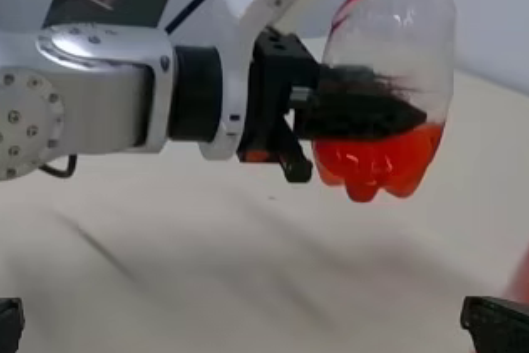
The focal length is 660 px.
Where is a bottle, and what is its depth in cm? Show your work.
Location: (392, 29)
Edge pixels: (326, 46), (453, 61)
Size in pixels = sqrt((453 - 326)**2 + (61 - 46)**2) = 128 px
Physical size ~ 6.2 cm
Depth = focal length * physical size / size in pixels = 660 * 6.2 / 128 = 32.0 cm
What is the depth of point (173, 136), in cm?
33.1
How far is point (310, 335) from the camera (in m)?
0.364
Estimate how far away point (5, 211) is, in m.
0.447
